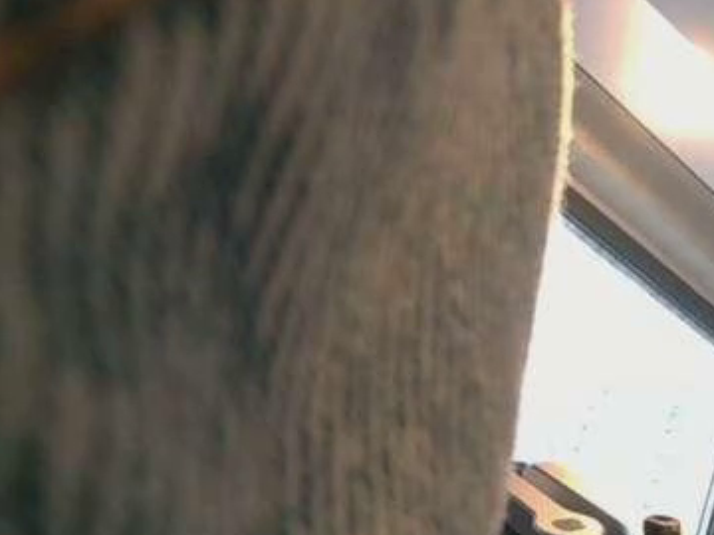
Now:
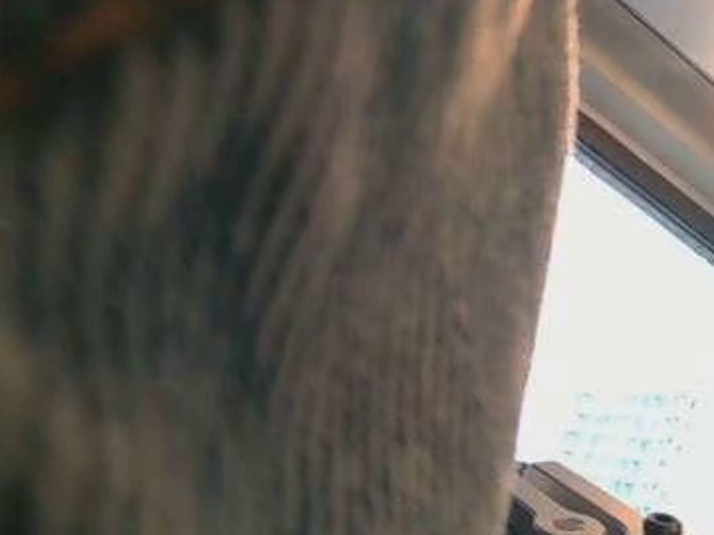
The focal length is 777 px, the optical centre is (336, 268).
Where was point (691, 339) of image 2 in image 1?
[591, 336]
